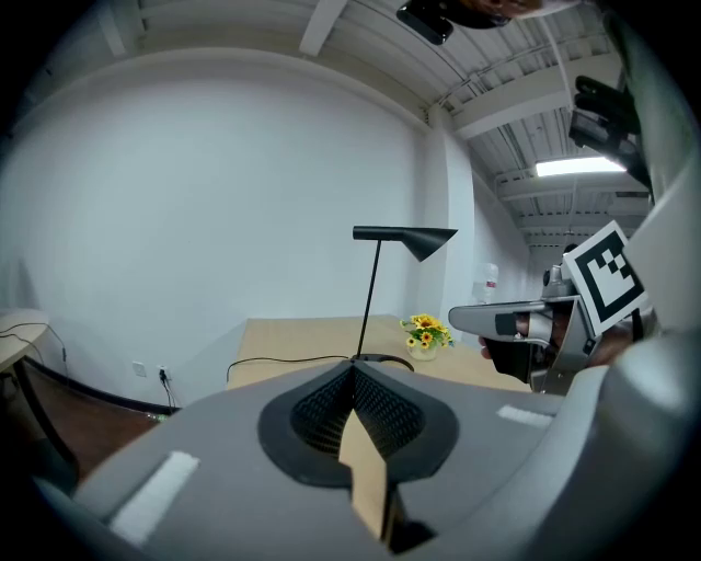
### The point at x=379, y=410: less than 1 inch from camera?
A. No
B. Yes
A.

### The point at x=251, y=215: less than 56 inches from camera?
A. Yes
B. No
A.

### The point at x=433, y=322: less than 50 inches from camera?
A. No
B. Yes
B.

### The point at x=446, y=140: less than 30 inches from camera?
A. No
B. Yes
A.

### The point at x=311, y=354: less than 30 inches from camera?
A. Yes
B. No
A.

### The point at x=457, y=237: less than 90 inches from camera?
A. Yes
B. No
A.

